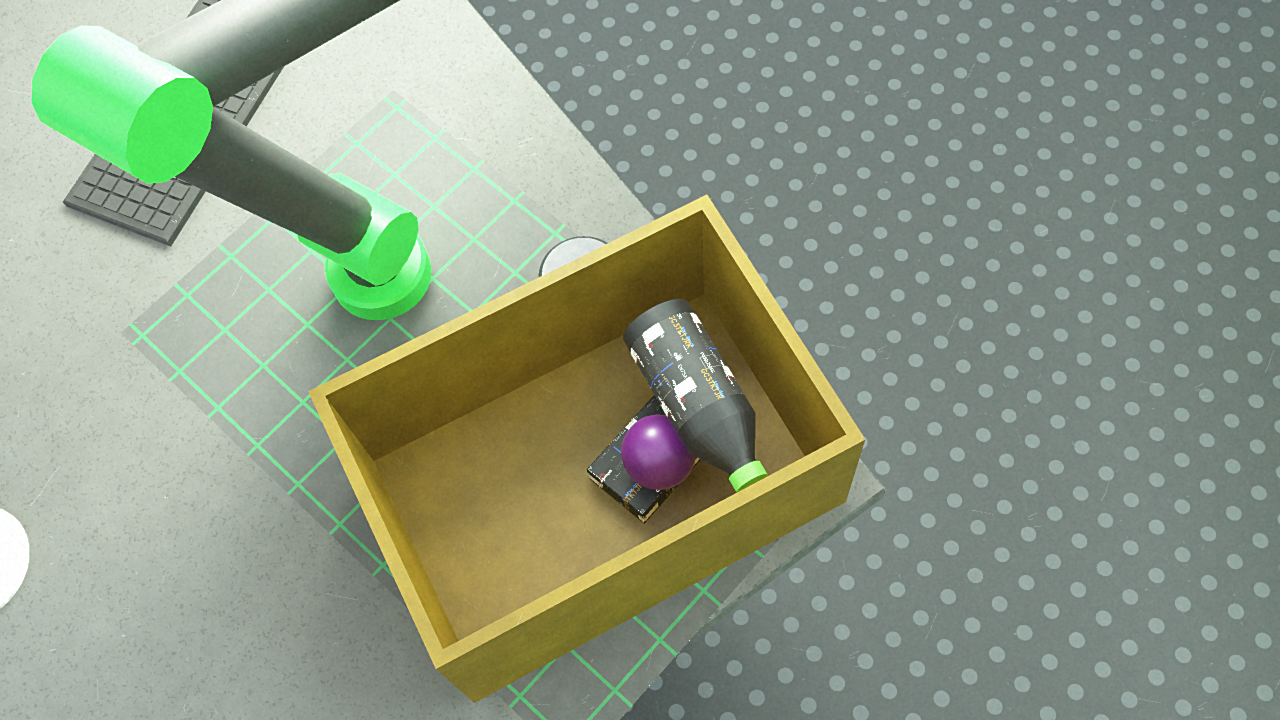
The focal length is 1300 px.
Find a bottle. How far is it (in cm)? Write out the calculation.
Pixel: (696, 389)
Edge pixels: (668, 416), (733, 377)
Size in pixels = sqrt((733 - 668)**2 + (416 - 377)**2) = 76 px
Actual size ~ 6.5 cm
Distance from the camera = focal length * actual size / size in pixels = 1300 * 6.5 / 76 = 111.2 cm
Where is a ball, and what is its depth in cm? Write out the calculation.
Pixel: (655, 454)
Edge pixels: (633, 424), (675, 485)
Size in pixels = sqrt((675 - 633)**2 + (485 - 424)**2) = 74 px
Actual size ~ 6.5 cm
Distance from the camera = focal length * actual size / size in pixels = 1300 * 6.5 / 74 = 114.2 cm
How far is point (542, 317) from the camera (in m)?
1.15
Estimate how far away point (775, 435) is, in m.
1.22
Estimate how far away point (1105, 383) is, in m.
2.08
